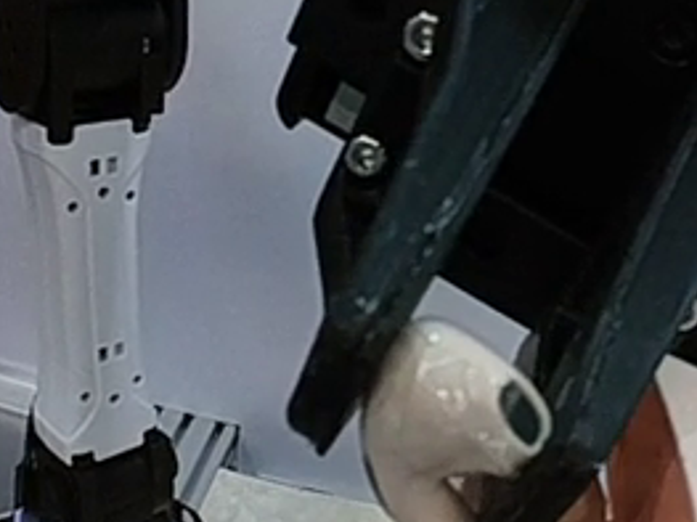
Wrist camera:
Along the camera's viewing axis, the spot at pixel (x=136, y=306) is 0.50 m out.
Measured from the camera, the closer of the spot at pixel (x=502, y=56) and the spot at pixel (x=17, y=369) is the spot at pixel (x=502, y=56).
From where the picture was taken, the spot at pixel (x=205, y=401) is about 0.80 m away.
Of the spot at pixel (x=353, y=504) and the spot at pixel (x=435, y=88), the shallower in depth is the spot at pixel (x=435, y=88).
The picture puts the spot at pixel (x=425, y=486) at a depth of 0.08 m.
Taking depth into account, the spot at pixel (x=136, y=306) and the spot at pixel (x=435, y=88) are 0.43 m apart.
